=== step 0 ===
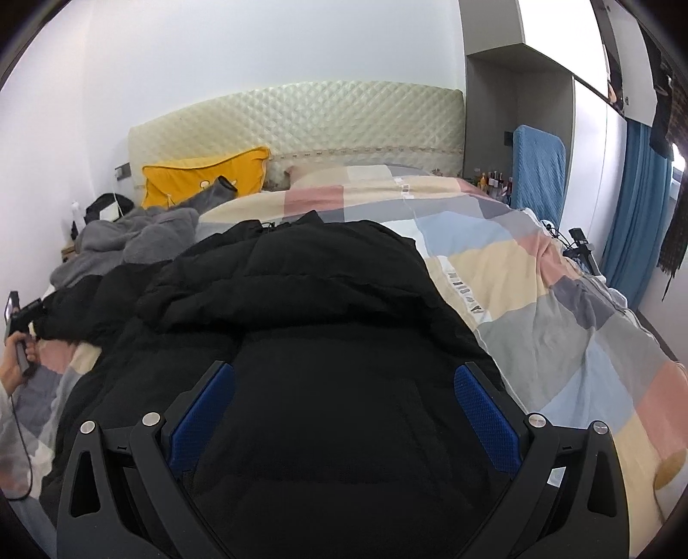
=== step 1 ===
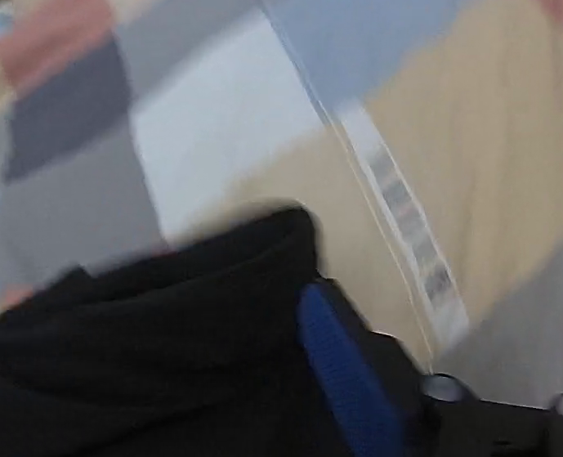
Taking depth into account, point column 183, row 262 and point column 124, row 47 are 38cm apart.
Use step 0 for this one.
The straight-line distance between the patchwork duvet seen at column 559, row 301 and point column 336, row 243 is 42cm.
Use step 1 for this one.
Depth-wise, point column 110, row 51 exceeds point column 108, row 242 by 12cm.
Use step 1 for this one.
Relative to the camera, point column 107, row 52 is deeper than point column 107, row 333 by 30cm.
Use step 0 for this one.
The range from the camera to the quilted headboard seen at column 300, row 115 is 99cm.
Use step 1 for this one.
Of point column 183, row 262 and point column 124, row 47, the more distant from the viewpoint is point column 124, row 47.
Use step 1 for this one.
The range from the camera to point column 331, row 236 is 40cm.
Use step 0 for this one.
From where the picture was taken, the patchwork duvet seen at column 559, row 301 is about 37cm away.
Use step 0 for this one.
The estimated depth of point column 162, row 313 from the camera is 30cm.
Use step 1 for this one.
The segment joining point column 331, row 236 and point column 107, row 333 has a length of 19cm.
